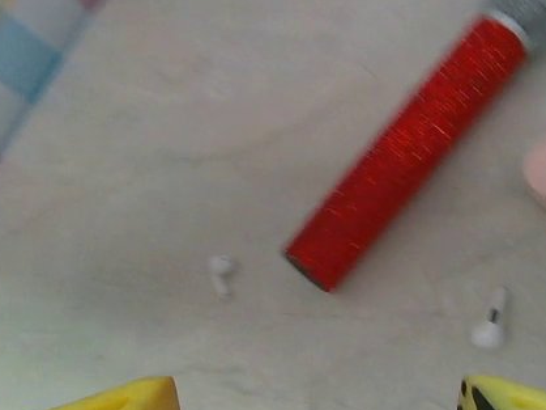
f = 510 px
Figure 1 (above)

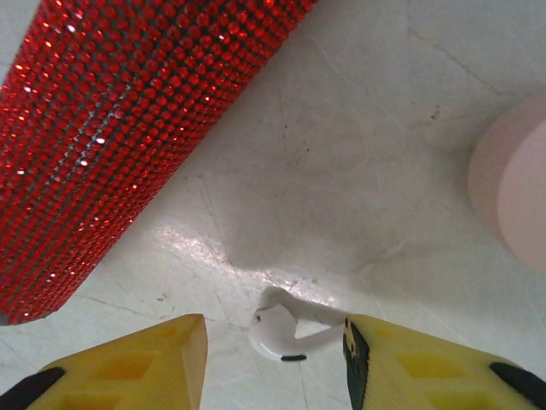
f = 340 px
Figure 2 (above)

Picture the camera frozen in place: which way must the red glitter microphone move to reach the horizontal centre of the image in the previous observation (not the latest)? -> left
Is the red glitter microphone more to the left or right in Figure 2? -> left
